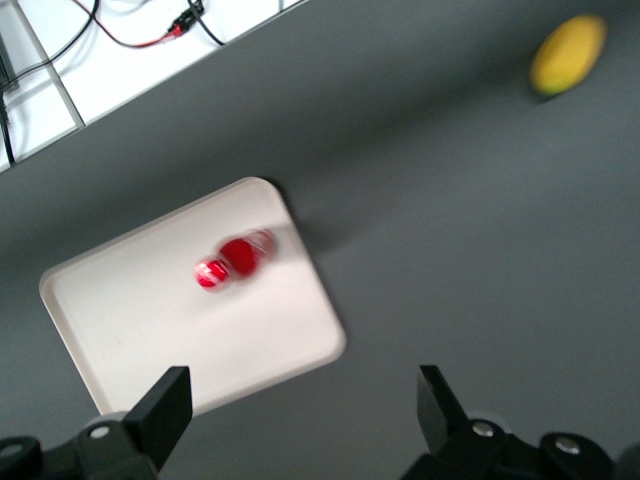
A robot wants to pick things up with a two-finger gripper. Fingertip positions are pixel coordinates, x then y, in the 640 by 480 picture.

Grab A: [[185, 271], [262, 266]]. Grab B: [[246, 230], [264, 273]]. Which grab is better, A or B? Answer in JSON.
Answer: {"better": "A", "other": "slips"}

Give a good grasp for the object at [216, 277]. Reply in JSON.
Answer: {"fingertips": [[224, 240], [228, 290]]}

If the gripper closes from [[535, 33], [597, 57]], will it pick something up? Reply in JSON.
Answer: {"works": true}

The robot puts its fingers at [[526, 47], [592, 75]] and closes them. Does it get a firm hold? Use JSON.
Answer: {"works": true}

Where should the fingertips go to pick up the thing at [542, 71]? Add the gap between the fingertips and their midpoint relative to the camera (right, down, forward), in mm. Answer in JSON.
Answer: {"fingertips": [[530, 49], [590, 68]], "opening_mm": 74, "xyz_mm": [279, -215, 451]}

